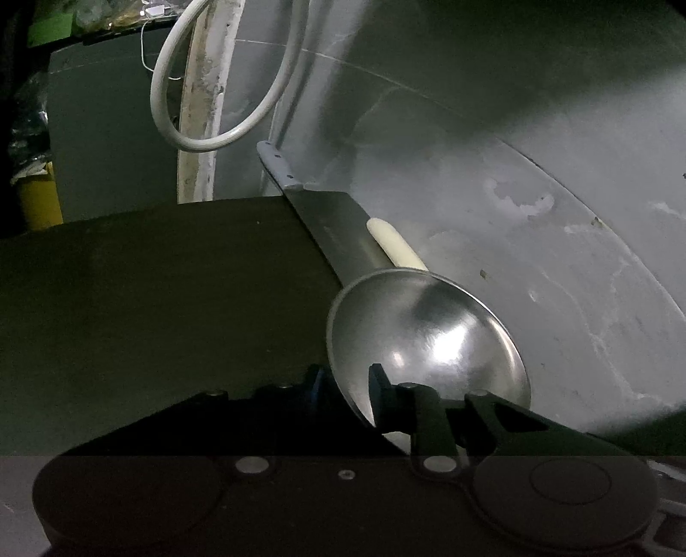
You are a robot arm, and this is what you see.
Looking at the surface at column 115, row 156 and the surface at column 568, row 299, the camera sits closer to the surface at column 568, row 299.
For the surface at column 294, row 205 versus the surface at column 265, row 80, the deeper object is the surface at column 265, row 80.
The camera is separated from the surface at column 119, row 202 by 28.2 inches.
